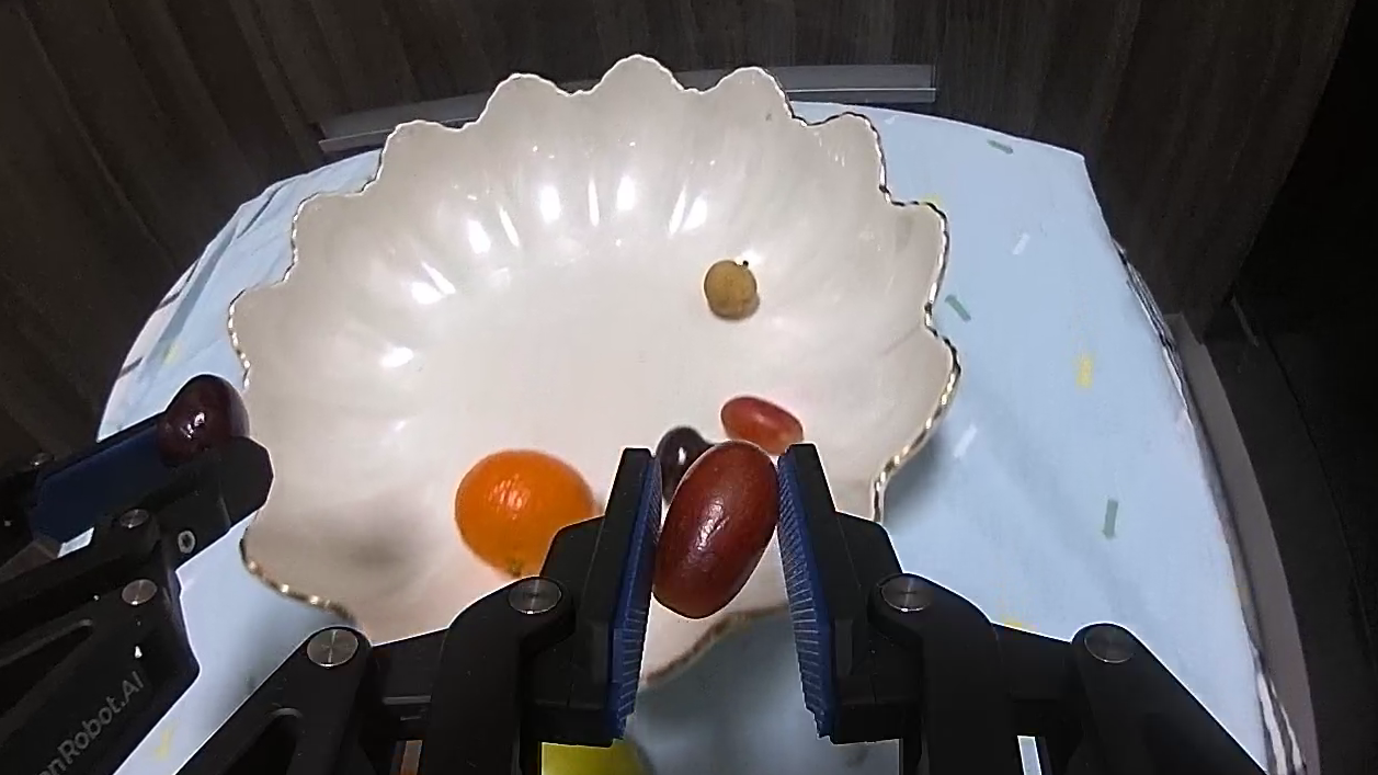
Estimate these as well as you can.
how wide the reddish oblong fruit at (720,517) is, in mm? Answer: Close to 18 mm.
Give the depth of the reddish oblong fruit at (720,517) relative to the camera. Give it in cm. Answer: I'd say 10.9 cm.
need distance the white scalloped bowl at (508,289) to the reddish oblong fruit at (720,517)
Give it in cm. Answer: They're about 23.5 cm apart.
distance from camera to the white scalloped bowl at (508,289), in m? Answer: Depth: 0.317 m.
